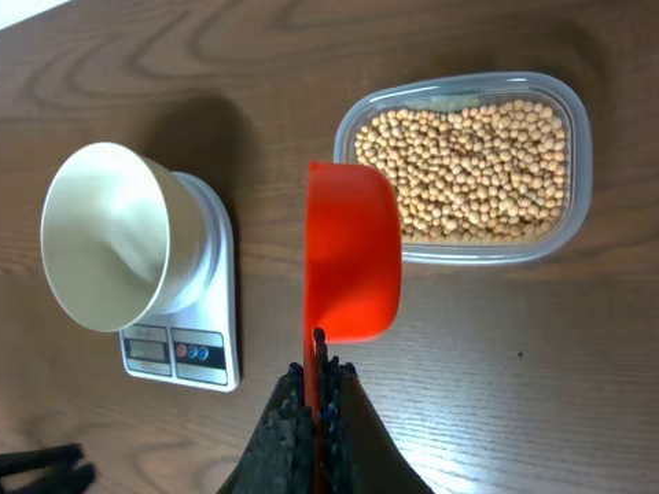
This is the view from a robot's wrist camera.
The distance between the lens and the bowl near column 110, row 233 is 18 in.
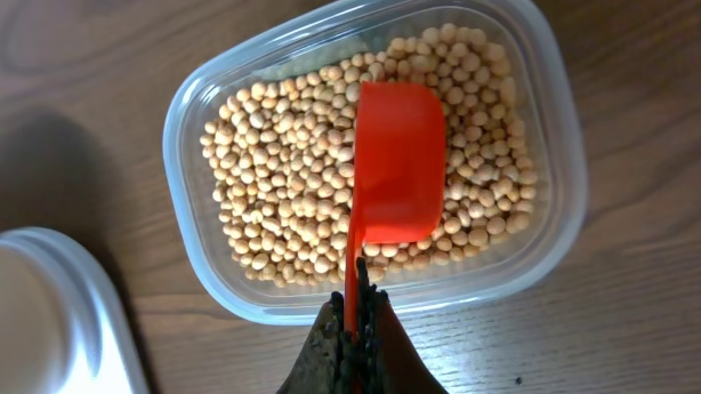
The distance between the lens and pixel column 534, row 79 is 5 in.
